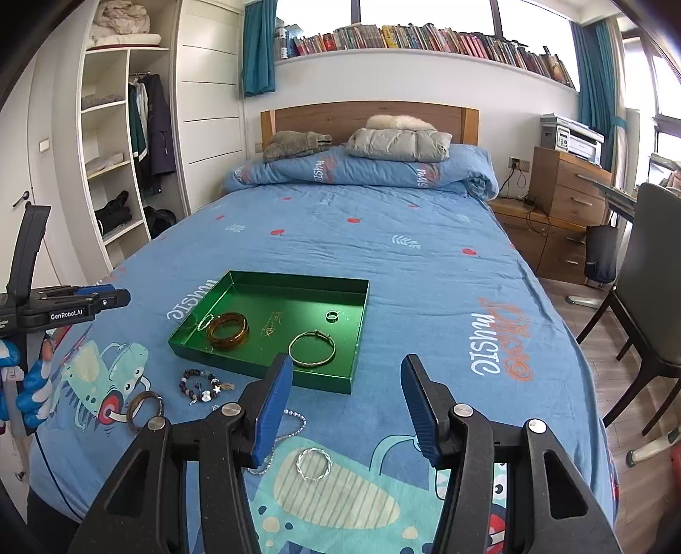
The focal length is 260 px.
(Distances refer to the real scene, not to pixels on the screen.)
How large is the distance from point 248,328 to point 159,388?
0.187 m

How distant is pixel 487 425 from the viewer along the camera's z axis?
0.215 ft

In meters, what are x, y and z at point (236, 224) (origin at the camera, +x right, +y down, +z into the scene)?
(-0.399, -0.240, 0.870)

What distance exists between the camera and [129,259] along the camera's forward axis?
730mm

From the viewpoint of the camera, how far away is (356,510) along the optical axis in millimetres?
197

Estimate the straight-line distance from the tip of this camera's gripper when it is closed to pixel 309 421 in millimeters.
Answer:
202

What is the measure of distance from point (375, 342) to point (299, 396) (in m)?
0.142

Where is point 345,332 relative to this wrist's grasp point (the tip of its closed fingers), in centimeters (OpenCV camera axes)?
(-0.3, 2.9, 28.2)

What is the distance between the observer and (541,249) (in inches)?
51.47

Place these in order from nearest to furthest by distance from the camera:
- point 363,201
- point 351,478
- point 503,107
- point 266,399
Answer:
point 266,399 < point 351,478 < point 363,201 < point 503,107

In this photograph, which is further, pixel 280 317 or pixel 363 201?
pixel 363 201

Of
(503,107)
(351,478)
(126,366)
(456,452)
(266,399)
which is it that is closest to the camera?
(456,452)

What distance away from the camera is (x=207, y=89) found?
4.050ft

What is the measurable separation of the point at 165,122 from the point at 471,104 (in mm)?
1966

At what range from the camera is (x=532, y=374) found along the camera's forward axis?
0.313m

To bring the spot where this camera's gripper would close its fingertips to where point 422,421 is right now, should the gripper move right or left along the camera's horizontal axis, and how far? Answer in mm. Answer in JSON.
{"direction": "right", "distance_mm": 25}

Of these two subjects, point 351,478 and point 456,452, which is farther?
point 351,478

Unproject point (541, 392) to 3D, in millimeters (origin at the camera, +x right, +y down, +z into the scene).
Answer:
(284, 149, 284)

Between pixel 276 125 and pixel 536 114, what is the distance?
1.921m

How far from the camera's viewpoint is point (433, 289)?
1.678 feet

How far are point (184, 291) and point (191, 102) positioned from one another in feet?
4.997

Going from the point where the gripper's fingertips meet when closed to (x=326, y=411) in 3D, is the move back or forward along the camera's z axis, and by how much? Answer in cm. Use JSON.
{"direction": "forward", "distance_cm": 16.8}

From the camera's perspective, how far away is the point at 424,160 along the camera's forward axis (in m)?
1.177

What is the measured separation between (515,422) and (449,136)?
4.522ft

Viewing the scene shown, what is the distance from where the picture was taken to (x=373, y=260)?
0.622m

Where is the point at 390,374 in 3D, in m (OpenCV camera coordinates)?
(0.059, 0.113, 0.341)

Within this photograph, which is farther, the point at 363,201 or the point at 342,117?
the point at 342,117
